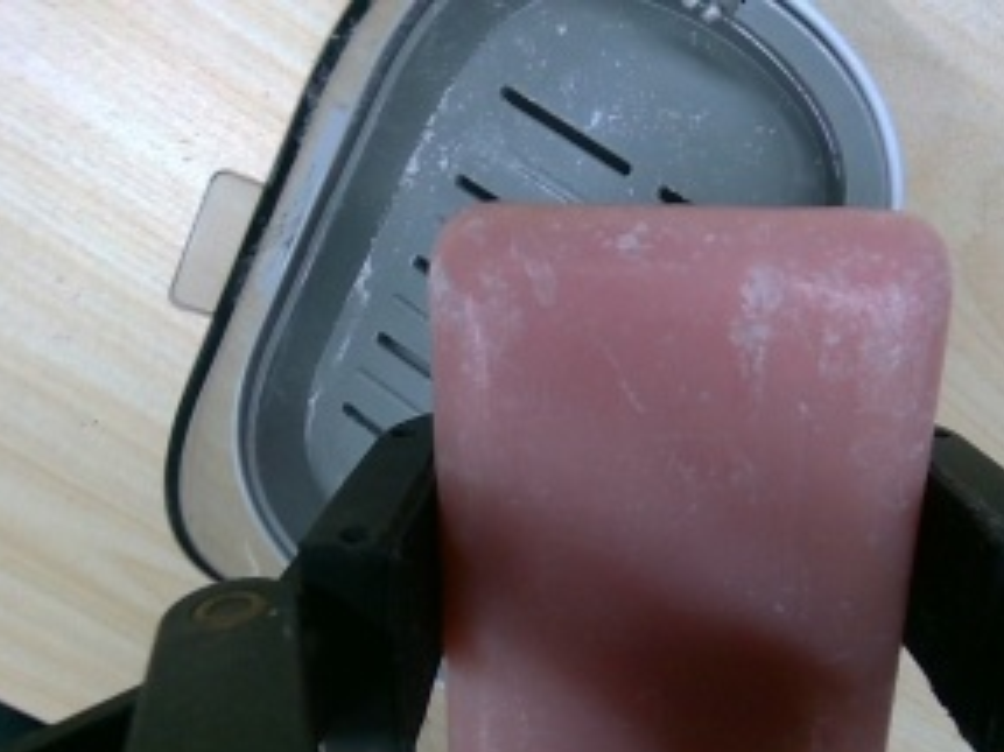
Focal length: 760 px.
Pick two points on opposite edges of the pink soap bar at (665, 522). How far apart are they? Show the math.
Actual size ≈ 4.9 cm
Edges: (446, 522), (914, 522)
Size in pixels = 914 - 446 = 468 px
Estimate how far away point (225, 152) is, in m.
0.158
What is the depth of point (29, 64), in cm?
15.4
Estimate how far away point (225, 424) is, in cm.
13.8
